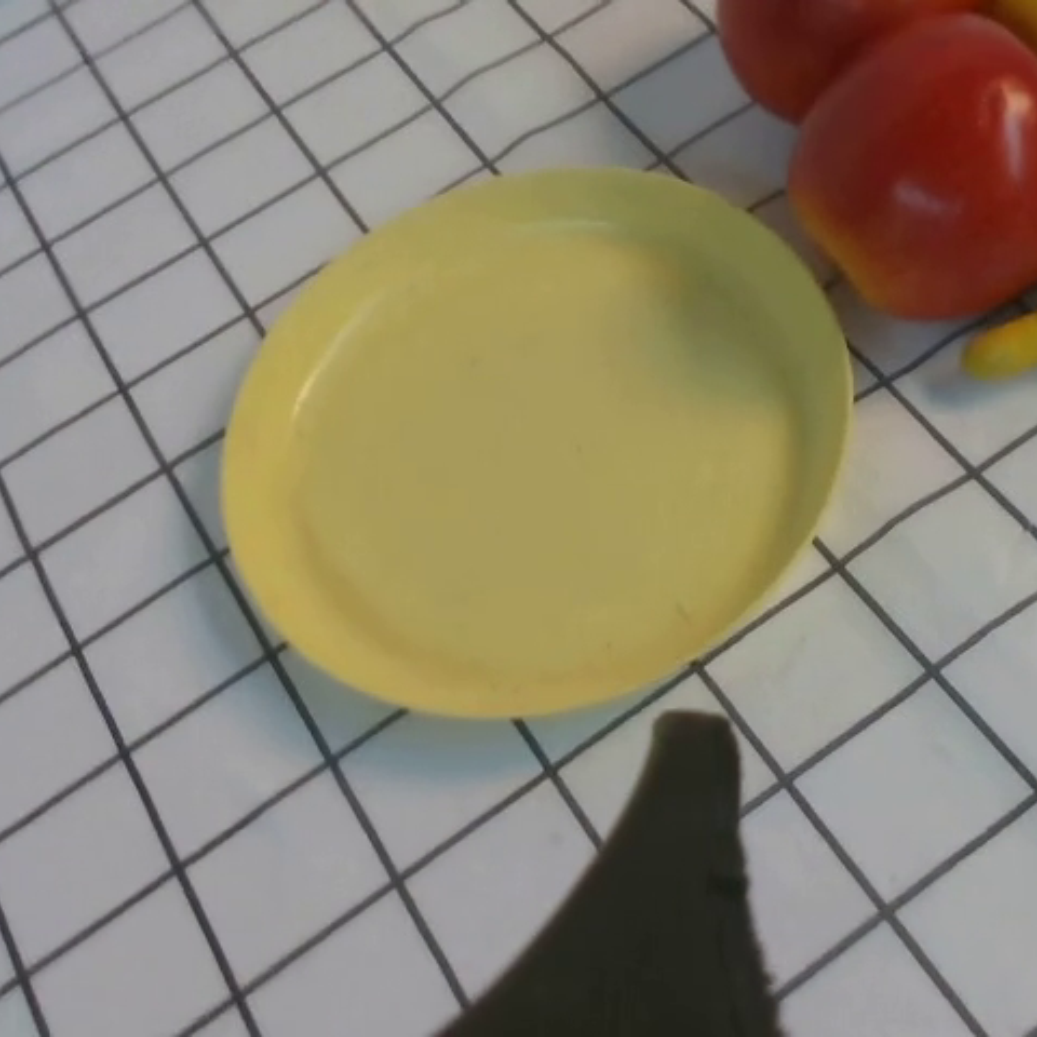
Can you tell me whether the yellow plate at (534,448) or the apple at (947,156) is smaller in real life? apple
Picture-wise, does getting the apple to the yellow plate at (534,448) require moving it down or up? down
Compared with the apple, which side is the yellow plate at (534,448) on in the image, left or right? left
